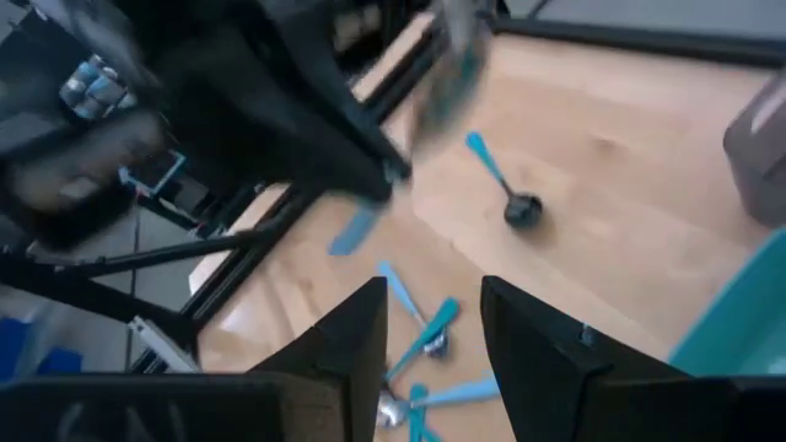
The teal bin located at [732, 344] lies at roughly 253mm from the camera.
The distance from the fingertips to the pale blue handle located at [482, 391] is 286mm.
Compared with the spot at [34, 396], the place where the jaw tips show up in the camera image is higher.
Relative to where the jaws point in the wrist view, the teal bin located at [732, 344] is 106mm down.
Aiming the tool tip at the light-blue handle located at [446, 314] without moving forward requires 43mm to the right and 180mm down.
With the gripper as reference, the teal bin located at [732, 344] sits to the right.
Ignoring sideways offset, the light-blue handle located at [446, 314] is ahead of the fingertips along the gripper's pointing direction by 262mm.
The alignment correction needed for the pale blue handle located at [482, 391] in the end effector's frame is 67mm to the right and 208mm down.
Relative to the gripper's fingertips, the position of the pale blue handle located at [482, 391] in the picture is lower.
